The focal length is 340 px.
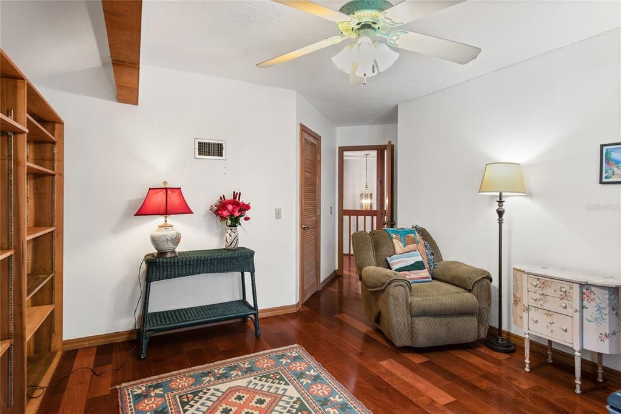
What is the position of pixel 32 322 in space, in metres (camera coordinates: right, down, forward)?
(-1.72, 0.72, 2.13)

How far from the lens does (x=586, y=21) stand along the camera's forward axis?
2.21 metres

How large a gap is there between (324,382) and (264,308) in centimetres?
139

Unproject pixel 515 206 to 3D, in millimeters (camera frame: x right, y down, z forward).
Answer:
(1748, -5, 2939)

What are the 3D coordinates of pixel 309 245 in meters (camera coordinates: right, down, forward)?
(-0.01, 0.47, 4.23)

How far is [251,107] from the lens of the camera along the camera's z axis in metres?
3.43

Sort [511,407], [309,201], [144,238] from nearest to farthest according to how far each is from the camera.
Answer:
[511,407]
[144,238]
[309,201]

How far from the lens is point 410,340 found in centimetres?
270

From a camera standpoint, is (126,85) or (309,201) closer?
(126,85)

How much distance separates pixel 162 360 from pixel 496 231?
2.99m

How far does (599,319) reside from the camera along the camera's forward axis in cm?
212

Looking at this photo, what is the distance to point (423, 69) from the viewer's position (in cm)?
302

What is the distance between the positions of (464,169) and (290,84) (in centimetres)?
191

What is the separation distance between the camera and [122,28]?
1734 millimetres

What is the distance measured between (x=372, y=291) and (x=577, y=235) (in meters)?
1.60

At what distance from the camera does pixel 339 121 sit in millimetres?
5094

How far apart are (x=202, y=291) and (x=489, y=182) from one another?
8.79 ft

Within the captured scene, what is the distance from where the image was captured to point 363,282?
10.3ft

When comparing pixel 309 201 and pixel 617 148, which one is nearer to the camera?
pixel 617 148

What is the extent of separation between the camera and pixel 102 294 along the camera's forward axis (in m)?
2.87

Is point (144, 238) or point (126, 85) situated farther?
point (144, 238)

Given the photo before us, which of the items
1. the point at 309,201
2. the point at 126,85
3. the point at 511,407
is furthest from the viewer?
the point at 309,201

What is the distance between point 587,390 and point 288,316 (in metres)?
2.43
